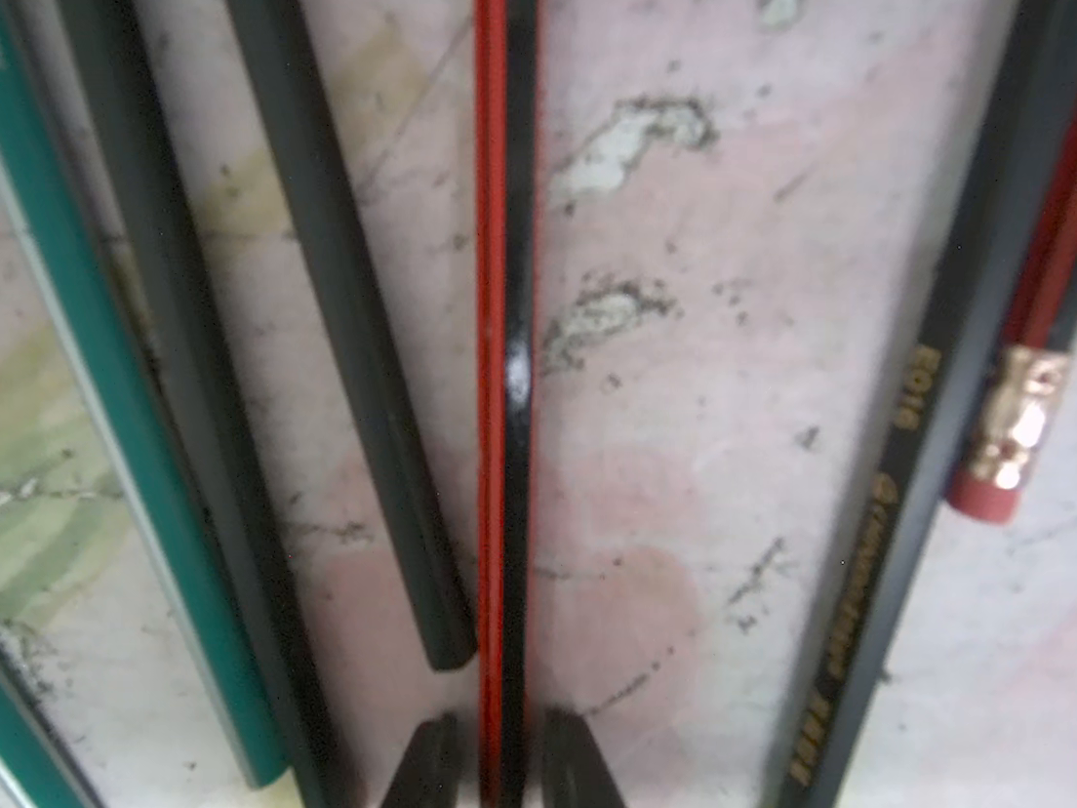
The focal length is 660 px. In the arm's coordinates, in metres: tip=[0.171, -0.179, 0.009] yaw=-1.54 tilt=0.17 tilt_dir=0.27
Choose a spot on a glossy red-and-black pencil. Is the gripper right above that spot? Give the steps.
Glossy red-and-black pencil: at (505, 271)
Going straight down, the gripper lands at: (500, 759)
Error right in the picture ≈ 0.000 m
Error up in the picture ≈ 0.066 m
Picture right, in the arm's axes = (cos(yaw), sin(yaw)) = (cos(-1.54), sin(-1.54)) = (0.031, -1.000)
Picture up, in the arm's axes = (-sin(yaw), cos(yaw)) = (1.000, 0.031)
Move = error right × picture right + error up × picture up = 0.000 × (0.031, -1.000) + 0.066 × (1.000, 0.031) = (0.066, 0.002) m
Target = tip + move = (0.171, -0.179) + (0.066, 0.002) = (0.237, -0.177) m
Distance to move = √(0.066² + 0.002²) = 0.066 m
Lined up (within 0.02 m)? 0.066 ≥ 0.02, so no
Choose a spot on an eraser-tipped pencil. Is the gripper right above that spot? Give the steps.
Eraser-tipped pencil: at (1015, 423)
Going straight down, the gripper lands at: (500, 759)
Error right in the picture ≈ 0.056 m
Error up in the picture ≈ 0.051 m
Picture right, in the arm's axes = (cos(yaw), sin(yaw)) = (cos(-1.54), sin(-1.54)) = (0.031, -1.000)
Picture up, in the arm's axes = (-sin(yaw), cos(yaw)) = (1.000, 0.031)
Move = error right × picture right + error up × picture up = 0.056 × (0.031, -1.000) + 0.051 × (1.000, 0.031) = (0.053, -0.054) m
Target = tip + move = (0.171, -0.179) + (0.053, -0.054) = (0.224, -0.233) m
Distance to move = √(0.053² + (-0.054)²) = 0.076 m
Lined up (within 0.02 m)? 0.076 ≥ 0.02, so no
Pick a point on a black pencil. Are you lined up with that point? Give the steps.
Black pencil: at (885, 527)
Going straight down, the gripper lands at: (500, 759)
Error right in the picture ≈ 0.044 m
Error up in the picture ≈ 0.039 m
Picture right, in the arm's axes = (cos(yaw), sin(yaw)) = (cos(-1.54), sin(-1.54)) = (0.031, -1.000)
Picture up, in the arm's axes = (-sin(yaw), cos(yaw)) = (1.000, 0.031)
Move = error right × picture right + error up × picture up = 0.044 × (0.031, -1.000) + 0.039 × (1.000, 0.031) = (0.040, -0.043) m
Target = tip + move = (0.171, -0.179) + (0.040, -0.043) = (0.211, -0.222) m
Distance to move = √(0.040² + (-0.043)²) = 0.059 m
Lined up (within 0.02 m)? 0.059 ≥ 0.02, so no
